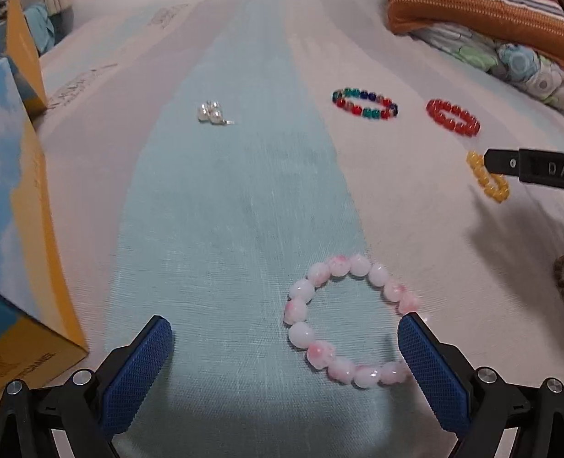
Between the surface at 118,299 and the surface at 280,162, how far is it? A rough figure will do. 13 centimetres
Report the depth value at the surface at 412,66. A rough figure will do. 42 centimetres
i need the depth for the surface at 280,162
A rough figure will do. 19 centimetres
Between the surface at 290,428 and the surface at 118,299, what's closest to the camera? the surface at 290,428
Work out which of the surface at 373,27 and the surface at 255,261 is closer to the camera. the surface at 255,261
